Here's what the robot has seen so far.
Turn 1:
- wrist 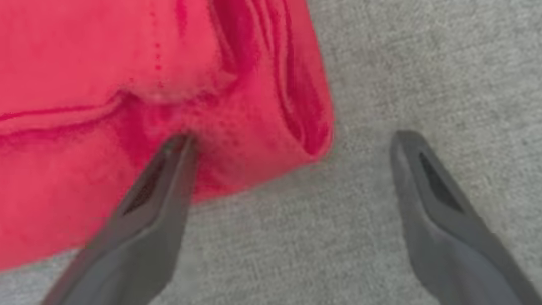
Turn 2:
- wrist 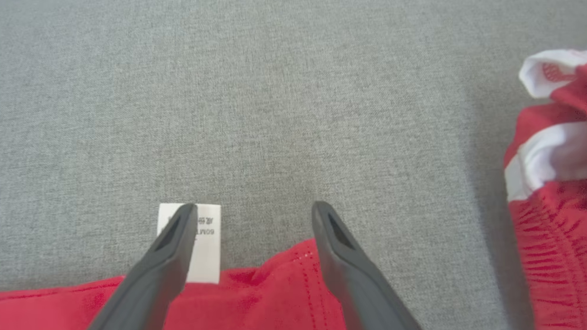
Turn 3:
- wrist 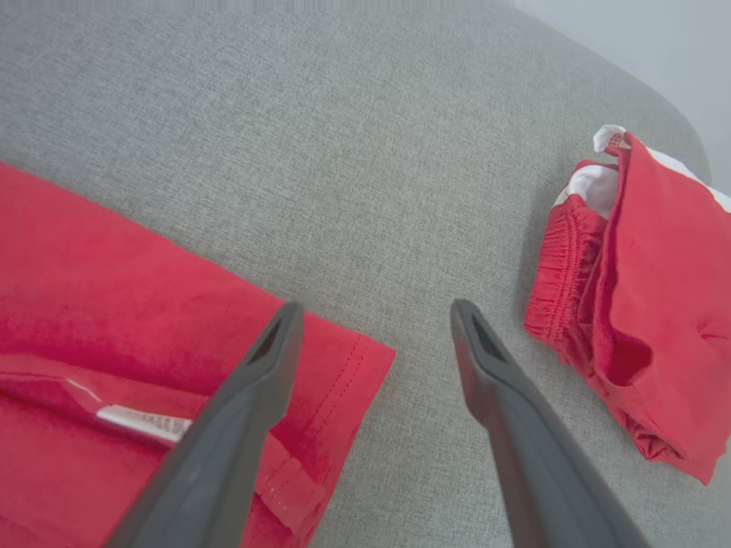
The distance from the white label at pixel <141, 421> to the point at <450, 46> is 27 cm.
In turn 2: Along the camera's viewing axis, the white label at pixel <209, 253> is 12 cm out.
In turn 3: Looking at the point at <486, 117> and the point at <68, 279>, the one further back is the point at <486, 117>.
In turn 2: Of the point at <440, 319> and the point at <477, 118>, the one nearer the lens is the point at <440, 319>.
